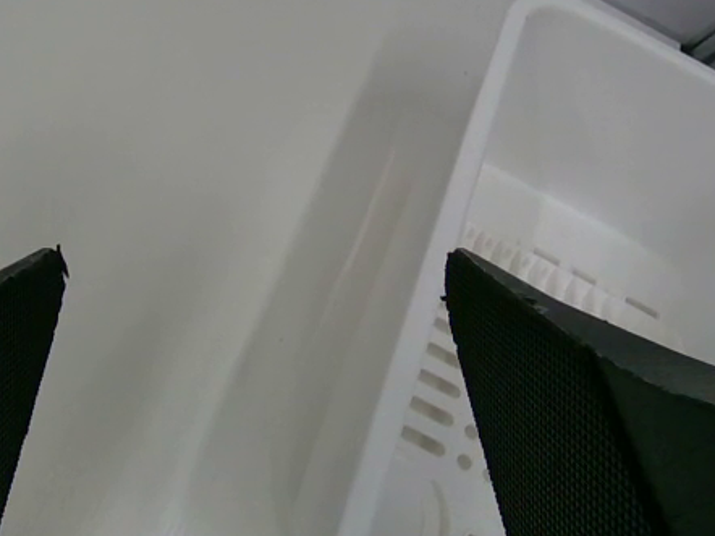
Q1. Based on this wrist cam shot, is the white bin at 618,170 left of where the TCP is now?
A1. no

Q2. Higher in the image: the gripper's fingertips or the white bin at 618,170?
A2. the white bin at 618,170

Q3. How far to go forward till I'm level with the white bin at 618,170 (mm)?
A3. 202 mm

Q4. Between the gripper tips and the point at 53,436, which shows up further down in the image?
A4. the point at 53,436

